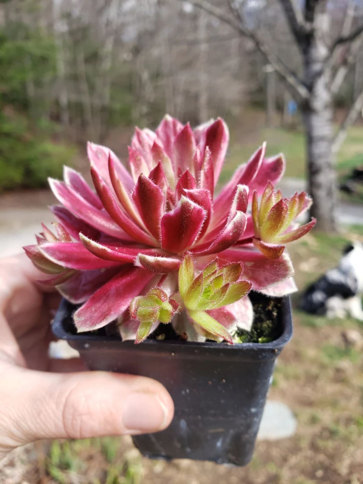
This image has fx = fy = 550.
How wide do my fingers need to spread to hold the sempervivum rosette, in cm? Leave out the unit. Answer: 8.9
Determine the physical width of the pink succulent leaf at pixel 74,256. Answer in cm. Leave out the unit. Answer: 0.8
Set the gripper width for the black plastic pot at pixel 192,386: how wide is it, in cm? Leave out the unit. Answer: 7.4
What would the pot rim measure tip to tip, in cm? Leave out the unit. Answer: 7.3
